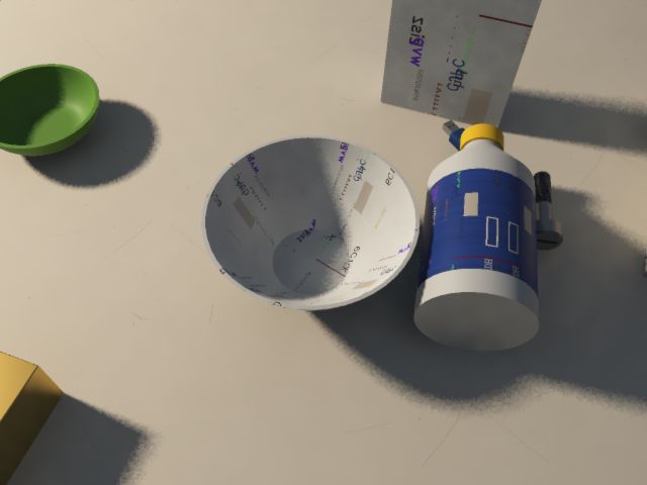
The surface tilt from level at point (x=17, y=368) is 0 degrees.
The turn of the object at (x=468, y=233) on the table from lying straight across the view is 80 degrees.
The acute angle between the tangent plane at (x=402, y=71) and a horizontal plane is 90 degrees.
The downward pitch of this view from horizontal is 55 degrees.
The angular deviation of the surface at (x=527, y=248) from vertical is 48 degrees.
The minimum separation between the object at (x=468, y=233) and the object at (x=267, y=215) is 0.4 inches.
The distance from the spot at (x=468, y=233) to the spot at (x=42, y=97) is 14.2 inches.
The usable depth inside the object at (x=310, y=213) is 2.1 inches.
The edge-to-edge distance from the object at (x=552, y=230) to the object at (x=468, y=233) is 0.3 inches.
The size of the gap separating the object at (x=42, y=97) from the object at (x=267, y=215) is 5.3 inches.
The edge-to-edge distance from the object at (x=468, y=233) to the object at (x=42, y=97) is 9.9 inches.
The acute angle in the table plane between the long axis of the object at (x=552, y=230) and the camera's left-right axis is 81 degrees.
